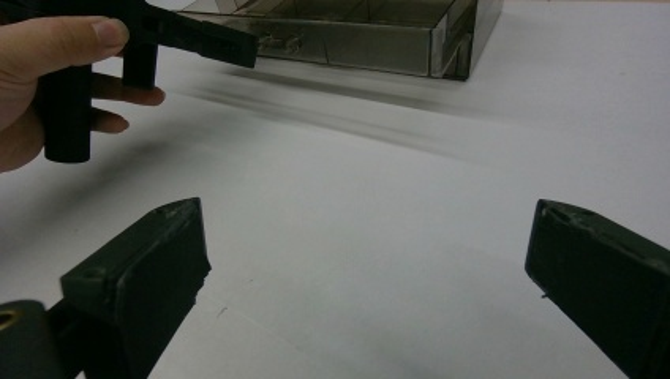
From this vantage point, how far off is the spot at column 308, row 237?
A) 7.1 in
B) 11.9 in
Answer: A
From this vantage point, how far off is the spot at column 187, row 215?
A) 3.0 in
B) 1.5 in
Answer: A
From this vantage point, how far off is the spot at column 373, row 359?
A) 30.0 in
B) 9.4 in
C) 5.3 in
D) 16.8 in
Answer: C
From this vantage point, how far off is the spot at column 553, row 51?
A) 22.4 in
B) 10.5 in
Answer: B
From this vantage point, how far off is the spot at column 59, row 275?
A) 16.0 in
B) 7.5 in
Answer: B
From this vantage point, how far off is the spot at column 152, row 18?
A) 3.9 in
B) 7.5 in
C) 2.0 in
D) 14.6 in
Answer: B
